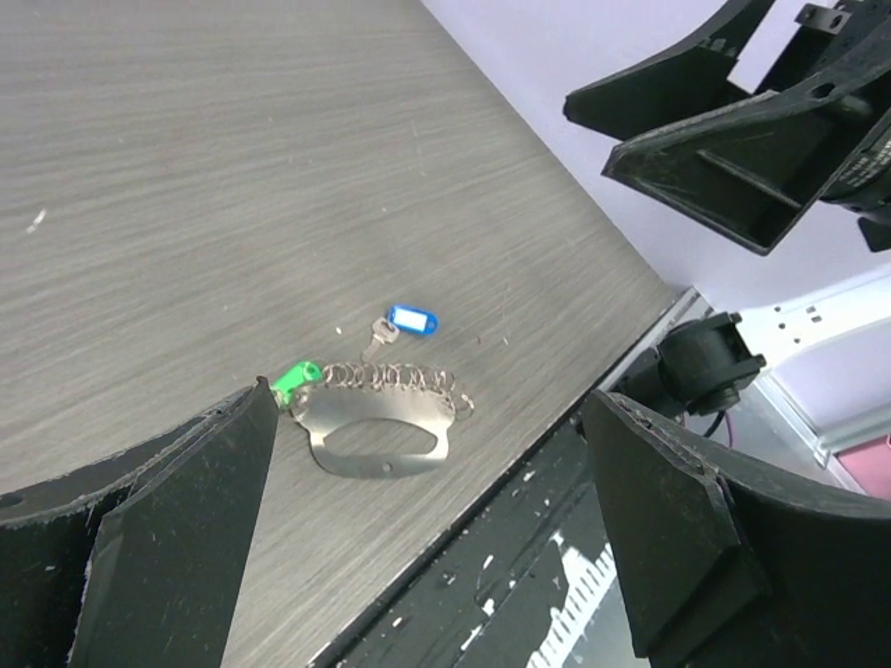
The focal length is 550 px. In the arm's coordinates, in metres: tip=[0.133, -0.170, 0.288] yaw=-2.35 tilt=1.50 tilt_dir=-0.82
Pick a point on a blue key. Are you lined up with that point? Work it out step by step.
Blue key: pixel (415, 320)
Spot straight below the gripper: (239, 584)
Error right in the picture ≈ 0.112 m
Error up in the picture ≈ 0.238 m
Picture right, in the arm's axes = (cos(yaw), sin(yaw)) = (cos(-2.35), sin(-2.35)) = (-0.703, -0.711)
Picture up, in the arm's axes = (-sin(yaw), cos(yaw)) = (0.711, -0.703)
Move = error right × picture right + error up × picture up = 0.112 × (-0.703, -0.711) + 0.238 × (0.711, -0.703) = (0.090, -0.247) m
Goal = tip + move = (0.133, -0.170) + (0.090, -0.247) = (0.223, -0.417) m
Length of the move = √(0.090² + (-0.247)²) = 0.263 m
Lined up (within 0.02 m)? 0.263 ≥ 0.02, so no
